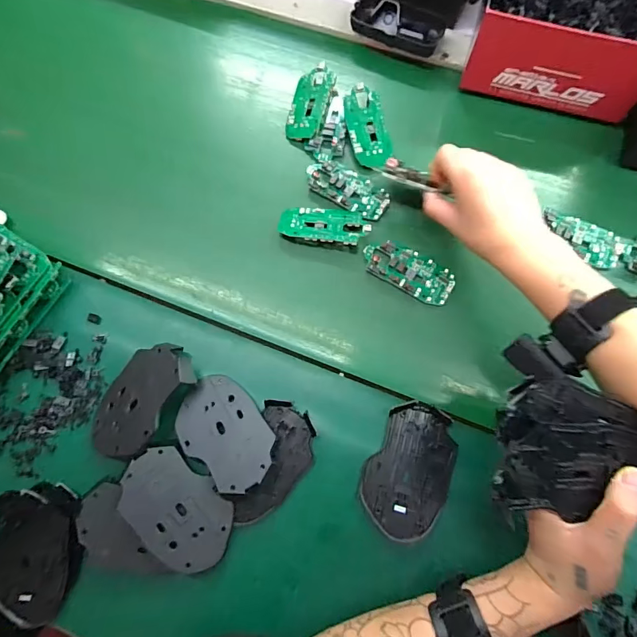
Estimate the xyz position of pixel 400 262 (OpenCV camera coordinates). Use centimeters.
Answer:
(8.7, -6.0, 42.6)

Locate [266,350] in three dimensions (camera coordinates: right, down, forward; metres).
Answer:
(-0.054, 0.033, 0.412)

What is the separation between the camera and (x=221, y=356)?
15.74 inches

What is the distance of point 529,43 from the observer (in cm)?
41.4

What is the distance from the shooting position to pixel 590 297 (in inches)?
11.93

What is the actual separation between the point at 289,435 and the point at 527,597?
21.9 centimetres

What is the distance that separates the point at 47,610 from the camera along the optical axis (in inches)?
13.86

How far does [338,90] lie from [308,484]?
17.72 inches

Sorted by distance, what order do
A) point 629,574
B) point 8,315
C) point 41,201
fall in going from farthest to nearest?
point 41,201
point 8,315
point 629,574

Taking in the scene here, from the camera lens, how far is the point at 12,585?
0.351 metres

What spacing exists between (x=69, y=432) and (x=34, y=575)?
0.399 ft

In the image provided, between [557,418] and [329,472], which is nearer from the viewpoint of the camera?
[557,418]

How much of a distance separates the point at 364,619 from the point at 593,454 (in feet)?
0.697

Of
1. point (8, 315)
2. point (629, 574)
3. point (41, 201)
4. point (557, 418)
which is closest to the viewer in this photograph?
point (557, 418)

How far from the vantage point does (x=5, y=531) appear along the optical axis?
353 millimetres

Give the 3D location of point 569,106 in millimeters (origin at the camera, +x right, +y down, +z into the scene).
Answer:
(288, -243, 461)

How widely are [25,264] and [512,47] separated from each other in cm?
54.6

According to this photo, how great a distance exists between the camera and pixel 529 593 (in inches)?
11.43

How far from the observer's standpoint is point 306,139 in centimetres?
47.3

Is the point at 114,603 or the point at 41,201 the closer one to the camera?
the point at 114,603

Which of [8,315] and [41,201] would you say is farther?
[41,201]

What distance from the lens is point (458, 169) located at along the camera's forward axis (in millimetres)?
353

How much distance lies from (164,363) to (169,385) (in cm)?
2.3
